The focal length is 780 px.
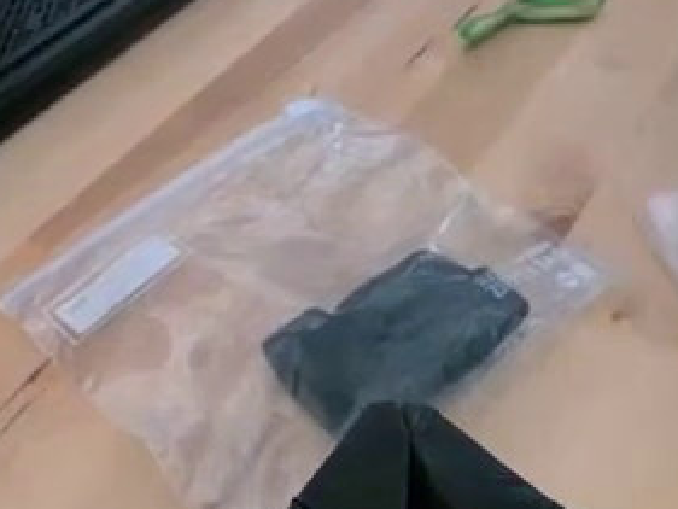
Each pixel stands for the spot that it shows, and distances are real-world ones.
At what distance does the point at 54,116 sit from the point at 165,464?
0.190 metres

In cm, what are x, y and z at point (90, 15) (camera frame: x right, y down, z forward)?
(-11.8, -11.3, 37.9)

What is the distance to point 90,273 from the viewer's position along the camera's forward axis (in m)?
0.286

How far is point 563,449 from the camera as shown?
9.15 inches

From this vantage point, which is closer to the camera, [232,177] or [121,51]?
[232,177]

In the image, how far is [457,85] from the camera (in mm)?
359

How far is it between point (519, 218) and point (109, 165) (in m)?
0.170

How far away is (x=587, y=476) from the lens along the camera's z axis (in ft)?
0.743

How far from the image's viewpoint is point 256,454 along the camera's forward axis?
23.4 cm

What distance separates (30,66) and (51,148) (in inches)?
1.59

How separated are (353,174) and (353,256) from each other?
4.5 cm

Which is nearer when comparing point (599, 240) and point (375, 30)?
point (599, 240)

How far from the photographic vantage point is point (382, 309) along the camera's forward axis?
9.80 inches

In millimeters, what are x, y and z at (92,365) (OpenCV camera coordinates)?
(-82, 37, 258)

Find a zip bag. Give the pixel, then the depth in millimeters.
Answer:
(158, 281), 283 millimeters

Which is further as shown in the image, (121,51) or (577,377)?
(121,51)

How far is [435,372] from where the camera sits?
9.25 inches

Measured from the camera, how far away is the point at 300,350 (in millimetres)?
241
